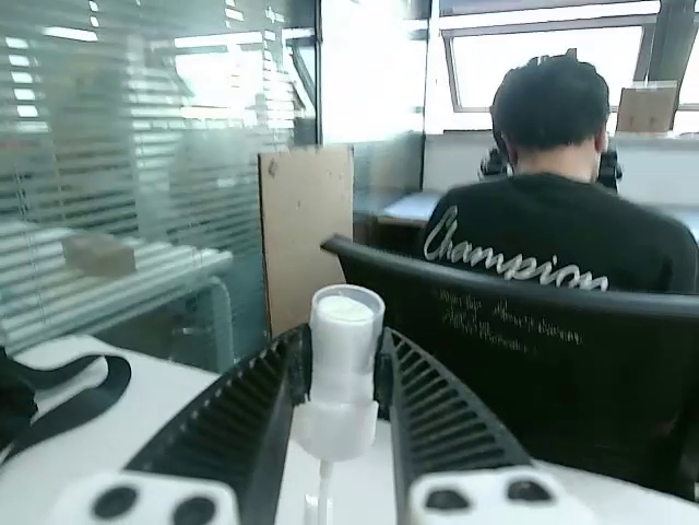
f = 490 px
does the spot at (375, 47) sit further than 300 cm away from the lens
No.
does the spot at (189, 438) sit further than 4 cm away from the lens
Yes.
does the spot at (620, 268) sit further than 36 cm away from the lens
Yes.
does the spot at (533, 294) sit further than 86 cm away from the lens
No.
